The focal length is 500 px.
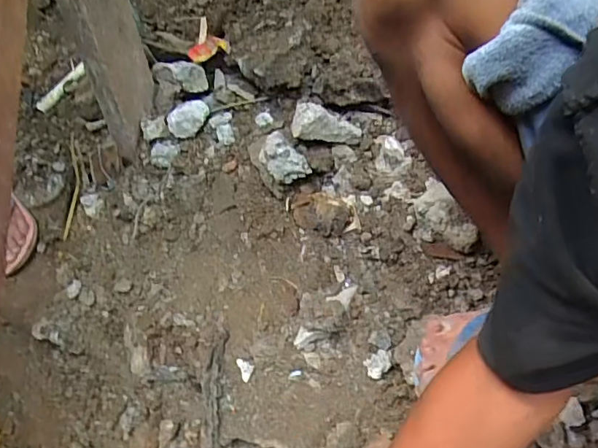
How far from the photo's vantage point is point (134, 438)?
30.10 inches

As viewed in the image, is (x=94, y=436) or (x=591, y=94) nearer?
(x=591, y=94)

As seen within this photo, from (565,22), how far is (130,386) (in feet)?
2.55

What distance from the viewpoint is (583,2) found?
11.86 inches

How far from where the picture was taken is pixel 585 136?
222mm

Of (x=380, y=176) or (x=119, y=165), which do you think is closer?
(x=380, y=176)

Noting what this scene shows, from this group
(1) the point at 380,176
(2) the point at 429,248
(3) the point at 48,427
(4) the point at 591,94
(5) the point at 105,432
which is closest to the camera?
(4) the point at 591,94

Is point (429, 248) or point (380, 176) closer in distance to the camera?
point (429, 248)

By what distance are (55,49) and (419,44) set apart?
1035mm

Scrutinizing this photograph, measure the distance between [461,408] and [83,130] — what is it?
83.8 cm

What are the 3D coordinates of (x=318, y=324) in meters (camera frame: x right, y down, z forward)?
(0.024, 0.127, 0.634)

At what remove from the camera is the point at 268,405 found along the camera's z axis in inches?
25.54

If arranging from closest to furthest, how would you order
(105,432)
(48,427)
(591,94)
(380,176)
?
1. (591,94)
2. (380,176)
3. (105,432)
4. (48,427)

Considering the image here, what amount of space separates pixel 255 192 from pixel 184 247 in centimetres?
15.0

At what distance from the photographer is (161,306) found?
752 mm

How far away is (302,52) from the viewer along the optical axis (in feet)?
2.59

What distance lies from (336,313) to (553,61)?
398 mm

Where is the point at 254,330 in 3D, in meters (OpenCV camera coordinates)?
(-0.062, 0.149, 0.693)

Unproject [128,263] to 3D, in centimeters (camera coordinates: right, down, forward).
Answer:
(-27.8, 6.4, 80.9)

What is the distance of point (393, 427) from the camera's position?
0.61 m

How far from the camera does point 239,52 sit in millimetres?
833

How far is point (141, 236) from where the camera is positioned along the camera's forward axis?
2.666ft

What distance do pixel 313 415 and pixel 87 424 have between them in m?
0.46
